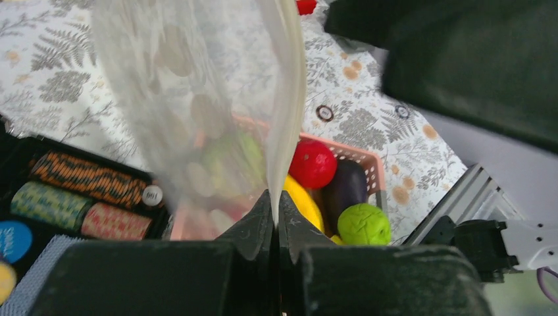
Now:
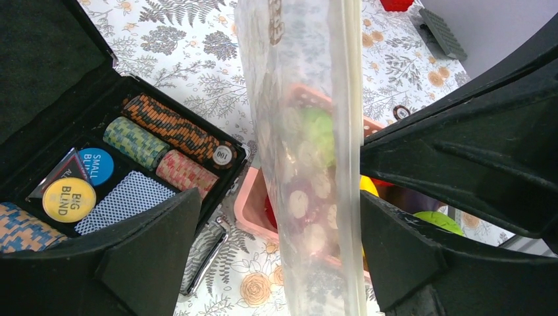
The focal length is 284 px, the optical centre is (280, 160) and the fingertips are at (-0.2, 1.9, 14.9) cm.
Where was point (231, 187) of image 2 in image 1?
[167, 226]
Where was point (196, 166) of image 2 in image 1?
[124, 215]
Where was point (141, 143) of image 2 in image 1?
[57, 206]
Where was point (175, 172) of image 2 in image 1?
[102, 226]
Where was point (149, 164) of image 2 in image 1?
[71, 226]
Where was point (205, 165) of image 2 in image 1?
[135, 210]
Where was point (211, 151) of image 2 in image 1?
[138, 195]
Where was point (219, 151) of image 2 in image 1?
[148, 192]
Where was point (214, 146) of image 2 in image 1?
[141, 189]
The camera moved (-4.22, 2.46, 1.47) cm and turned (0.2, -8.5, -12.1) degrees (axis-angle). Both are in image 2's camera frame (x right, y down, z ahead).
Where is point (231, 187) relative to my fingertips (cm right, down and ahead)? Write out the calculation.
Same point in image 1: (167, 226)
Lens distortion: small
Without the rotation = (167, 226) rotated by (-0.2, 8.5, 12.1) degrees = (202, 204)
Shift in x = 202 - 231 = -29 px
Pixels from centre = 202 - 280 = -78 px
Depth = (focal length × move right - pixels from centre × move ahead) / shift = (284 × (-4.22) - (-78) × 1.47) / (-29) = (-1198.48 - (-114.66)) / (-29) = -1083.82 / (-29) = 37.4 cm
Right of the camera = (x - centre x) × depth / focal length = (231 - 280) × 37.4 / 284 = -6.5 cm
Down from the camera = (y - centre y) × depth / focal length = (187 - 160) × 37.4 / 284 = 3.6 cm
From the fingertips = (right, down, depth) - fingertips = (-6.5, 3.6, 37.4) - (-0.2, 1.9, 14.9) = (-6.3, 1.7, 22.5) cm
If I closed now, would that point be between the fingertips? no
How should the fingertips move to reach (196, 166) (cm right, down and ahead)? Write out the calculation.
Same point in image 1: (124, 215)
Lens distortion: small
Without the rotation = (124, 215) rotated by (-0.2, 8.5, 12.1) degrees = (167, 185)
Shift in x = 167 - 196 = -29 px
Pixels from centre = 167 - 280 = -113 px
Depth = (focal length × move right - pixels from centre × move ahead) / shift = (284 × (-4.22) - (-113) × 1.47) / (-29) = (-1198.48 - (-166.11)) / (-29) = -1032.37 / (-29) = 35.6 cm
Right of the camera = (x - centre x) × depth / focal length = (196 - 280) × 35.6 / 284 = -10.5 cm
Down from the camera = (y - centre y) × depth / focal length = (166 - 160) × 35.6 / 284 = 0.8 cm
From the fingertips = (right, down, depth) - fingertips = (-10.5, 0.8, 35.6) - (-0.2, 1.9, 14.9) = (-10.3, -1.1, 20.7) cm
If I closed now, would that point be between the fingertips? no
